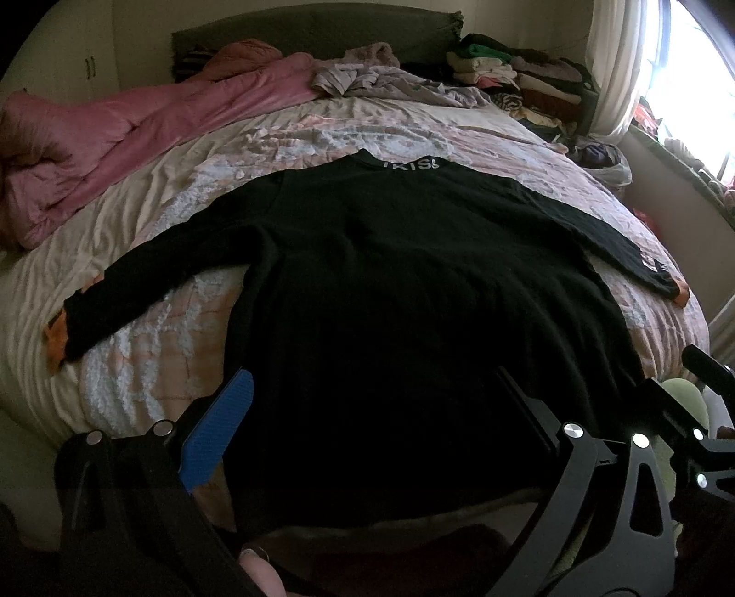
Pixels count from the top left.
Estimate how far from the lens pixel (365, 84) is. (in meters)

0.875 m

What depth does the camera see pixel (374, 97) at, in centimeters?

87.4 cm

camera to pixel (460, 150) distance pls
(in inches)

20.0 in

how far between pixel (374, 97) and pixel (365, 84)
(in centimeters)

8.2 cm

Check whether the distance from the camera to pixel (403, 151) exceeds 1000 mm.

nope

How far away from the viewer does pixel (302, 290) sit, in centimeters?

22.8 cm

